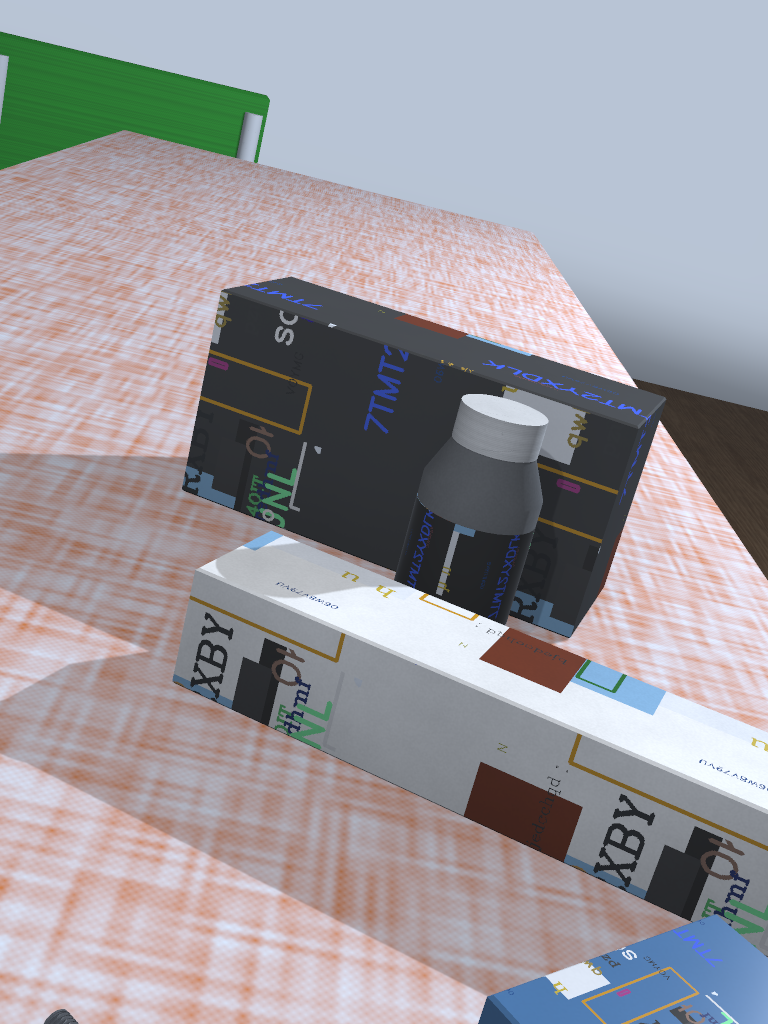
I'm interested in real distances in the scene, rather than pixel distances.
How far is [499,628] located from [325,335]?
161 millimetres

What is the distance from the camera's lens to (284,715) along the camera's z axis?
0.37m

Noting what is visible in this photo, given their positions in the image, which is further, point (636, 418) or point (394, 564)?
point (394, 564)

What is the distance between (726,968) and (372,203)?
138.9 centimetres

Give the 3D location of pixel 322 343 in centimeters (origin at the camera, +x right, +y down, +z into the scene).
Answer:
(-2.4, -6.5, 49.2)

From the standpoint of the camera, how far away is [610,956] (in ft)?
0.89

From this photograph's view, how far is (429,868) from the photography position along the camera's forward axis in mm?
329

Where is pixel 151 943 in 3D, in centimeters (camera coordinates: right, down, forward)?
(-5.1, 9.5, 27.9)

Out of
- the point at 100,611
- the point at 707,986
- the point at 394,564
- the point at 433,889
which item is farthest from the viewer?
the point at 394,564

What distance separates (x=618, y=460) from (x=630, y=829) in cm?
16.5

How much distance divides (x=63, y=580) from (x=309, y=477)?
0.12m

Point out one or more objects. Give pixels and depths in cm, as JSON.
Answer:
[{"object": "box", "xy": [378, 406], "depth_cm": 49.0}]

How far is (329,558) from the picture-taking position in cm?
40.1

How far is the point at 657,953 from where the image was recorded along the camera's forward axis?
0.907 feet

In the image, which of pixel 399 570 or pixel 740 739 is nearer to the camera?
pixel 740 739

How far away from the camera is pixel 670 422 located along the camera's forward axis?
4.35 m

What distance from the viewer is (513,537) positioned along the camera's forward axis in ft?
1.38

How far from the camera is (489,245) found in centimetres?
147.7
